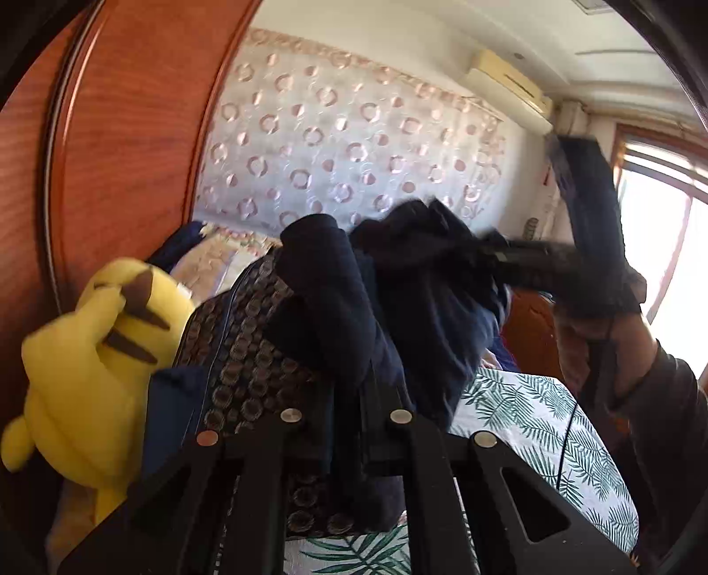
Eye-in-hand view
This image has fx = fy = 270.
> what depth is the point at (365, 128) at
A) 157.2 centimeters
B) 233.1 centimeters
A
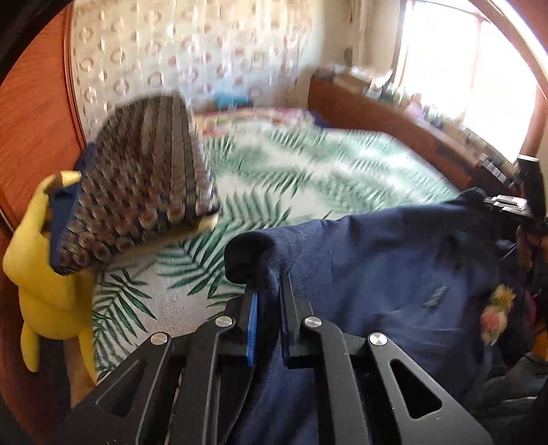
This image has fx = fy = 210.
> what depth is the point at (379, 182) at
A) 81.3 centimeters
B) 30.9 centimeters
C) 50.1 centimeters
B
